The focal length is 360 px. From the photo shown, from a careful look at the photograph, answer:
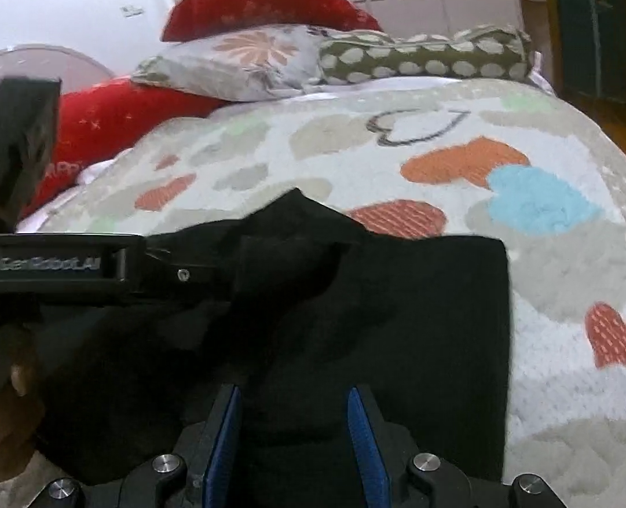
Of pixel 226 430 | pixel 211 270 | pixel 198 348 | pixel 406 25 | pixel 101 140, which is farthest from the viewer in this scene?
pixel 406 25

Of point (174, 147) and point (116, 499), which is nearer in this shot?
point (116, 499)

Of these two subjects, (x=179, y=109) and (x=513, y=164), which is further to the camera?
(x=179, y=109)

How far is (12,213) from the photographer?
12.0 centimetres

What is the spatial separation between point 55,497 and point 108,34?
2.310 meters

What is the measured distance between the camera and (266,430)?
0.431ft

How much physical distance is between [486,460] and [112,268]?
147 millimetres

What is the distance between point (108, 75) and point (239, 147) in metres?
1.715

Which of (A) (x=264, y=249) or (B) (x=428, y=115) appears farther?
(B) (x=428, y=115)

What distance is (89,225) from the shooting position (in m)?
0.437

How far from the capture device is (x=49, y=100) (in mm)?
117

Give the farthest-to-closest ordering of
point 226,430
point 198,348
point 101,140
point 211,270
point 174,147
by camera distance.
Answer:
point 101,140
point 174,147
point 198,348
point 211,270
point 226,430

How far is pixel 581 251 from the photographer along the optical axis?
0.184m

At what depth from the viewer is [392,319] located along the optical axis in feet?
0.534

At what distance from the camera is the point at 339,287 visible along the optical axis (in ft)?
0.590

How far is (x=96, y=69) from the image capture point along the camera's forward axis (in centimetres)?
149.1

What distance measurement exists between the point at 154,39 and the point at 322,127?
214.2 cm

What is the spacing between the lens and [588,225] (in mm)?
198

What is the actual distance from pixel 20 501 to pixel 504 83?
749 millimetres

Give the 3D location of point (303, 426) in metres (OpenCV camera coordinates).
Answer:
(-0.003, 0.068, 0.130)

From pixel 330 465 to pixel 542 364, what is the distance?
0.359 feet

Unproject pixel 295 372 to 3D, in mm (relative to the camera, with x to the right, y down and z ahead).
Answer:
(-7, 52, 152)

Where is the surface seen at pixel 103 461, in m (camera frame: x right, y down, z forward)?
(-0.102, 0.098, 0.130)
